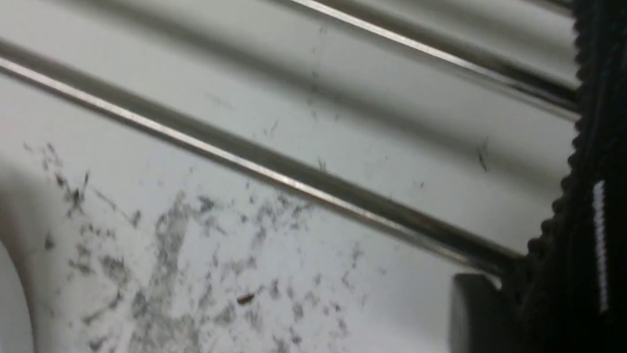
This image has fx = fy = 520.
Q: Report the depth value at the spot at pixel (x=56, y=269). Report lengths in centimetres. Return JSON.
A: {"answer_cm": 23.7}
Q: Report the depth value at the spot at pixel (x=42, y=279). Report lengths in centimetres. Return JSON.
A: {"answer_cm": 23.6}
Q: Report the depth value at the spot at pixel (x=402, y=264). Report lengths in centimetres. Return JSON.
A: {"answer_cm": 24.1}
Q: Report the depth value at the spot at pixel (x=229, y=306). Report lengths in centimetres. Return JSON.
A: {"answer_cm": 23.5}
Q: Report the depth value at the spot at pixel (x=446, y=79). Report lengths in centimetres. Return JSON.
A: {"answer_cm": 26.2}
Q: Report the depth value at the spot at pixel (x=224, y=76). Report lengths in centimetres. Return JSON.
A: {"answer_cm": 26.1}
